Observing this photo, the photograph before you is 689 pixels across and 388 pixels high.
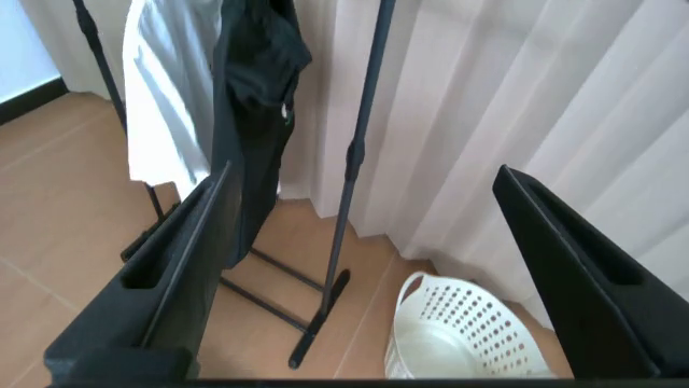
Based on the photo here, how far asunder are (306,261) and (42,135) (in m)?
1.378

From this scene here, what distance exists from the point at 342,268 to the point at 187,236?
1343 mm

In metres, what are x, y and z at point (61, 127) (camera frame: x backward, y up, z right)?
(-1.653, 0.307, -1.352)

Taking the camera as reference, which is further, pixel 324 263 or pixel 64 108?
pixel 64 108

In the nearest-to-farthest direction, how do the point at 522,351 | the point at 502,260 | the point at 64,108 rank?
the point at 522,351 → the point at 502,260 → the point at 64,108

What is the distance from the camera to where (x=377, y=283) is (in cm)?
137.9

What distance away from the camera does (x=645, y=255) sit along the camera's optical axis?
3.139 ft

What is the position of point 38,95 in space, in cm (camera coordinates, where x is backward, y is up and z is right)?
(-166.6, 46.5, -147.7)

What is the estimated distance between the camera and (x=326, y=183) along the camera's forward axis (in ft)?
4.407

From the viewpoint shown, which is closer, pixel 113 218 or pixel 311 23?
pixel 311 23

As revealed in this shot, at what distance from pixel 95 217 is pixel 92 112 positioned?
0.693 m

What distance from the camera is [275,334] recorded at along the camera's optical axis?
1185 millimetres

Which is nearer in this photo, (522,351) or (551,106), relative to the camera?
(551,106)

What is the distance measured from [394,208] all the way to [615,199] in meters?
0.690

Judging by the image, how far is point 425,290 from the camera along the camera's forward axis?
1.095m

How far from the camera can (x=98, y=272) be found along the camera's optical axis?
1236mm

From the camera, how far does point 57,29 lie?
1485 mm

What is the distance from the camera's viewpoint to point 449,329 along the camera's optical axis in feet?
4.079

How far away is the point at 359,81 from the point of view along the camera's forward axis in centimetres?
101.5

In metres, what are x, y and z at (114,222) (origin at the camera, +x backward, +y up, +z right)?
(-1.377, -0.122, -0.913)

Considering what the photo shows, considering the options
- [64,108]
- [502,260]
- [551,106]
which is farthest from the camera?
[64,108]

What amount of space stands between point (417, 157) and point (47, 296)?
51.72 inches

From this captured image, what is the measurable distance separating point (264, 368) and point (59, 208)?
104.2 cm
